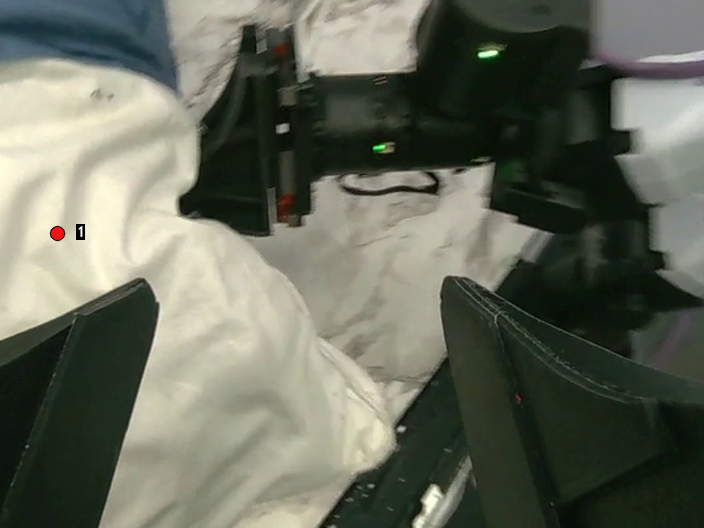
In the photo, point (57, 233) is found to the left of the gripper.
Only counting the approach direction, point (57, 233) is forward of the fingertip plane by 34mm.
